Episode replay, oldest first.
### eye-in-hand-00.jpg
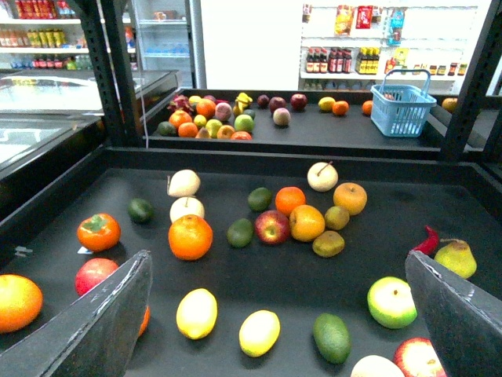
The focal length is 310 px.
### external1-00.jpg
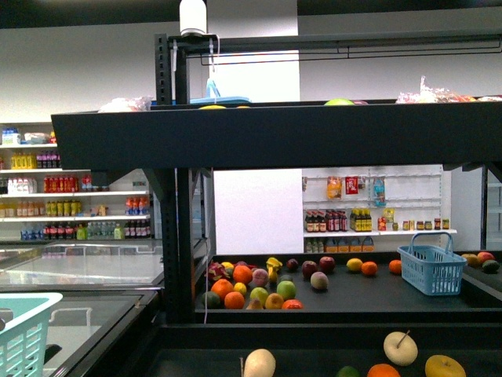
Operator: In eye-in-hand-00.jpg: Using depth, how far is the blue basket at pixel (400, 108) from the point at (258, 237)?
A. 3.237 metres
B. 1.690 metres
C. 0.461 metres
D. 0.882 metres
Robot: D
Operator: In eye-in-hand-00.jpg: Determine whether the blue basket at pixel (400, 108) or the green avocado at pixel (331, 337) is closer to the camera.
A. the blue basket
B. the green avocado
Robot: B
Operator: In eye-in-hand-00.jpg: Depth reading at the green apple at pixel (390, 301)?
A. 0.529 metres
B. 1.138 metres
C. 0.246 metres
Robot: A
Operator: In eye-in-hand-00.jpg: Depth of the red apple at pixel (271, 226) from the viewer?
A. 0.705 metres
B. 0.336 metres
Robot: A
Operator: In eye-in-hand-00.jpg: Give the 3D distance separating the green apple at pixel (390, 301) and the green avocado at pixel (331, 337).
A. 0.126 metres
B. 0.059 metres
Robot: A
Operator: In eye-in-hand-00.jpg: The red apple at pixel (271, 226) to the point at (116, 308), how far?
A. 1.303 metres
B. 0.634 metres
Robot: B
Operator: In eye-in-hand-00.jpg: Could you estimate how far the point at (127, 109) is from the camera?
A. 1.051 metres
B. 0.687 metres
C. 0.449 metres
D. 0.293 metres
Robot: A
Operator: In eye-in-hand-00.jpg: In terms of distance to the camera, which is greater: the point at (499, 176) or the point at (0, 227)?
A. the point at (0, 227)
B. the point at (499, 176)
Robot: B
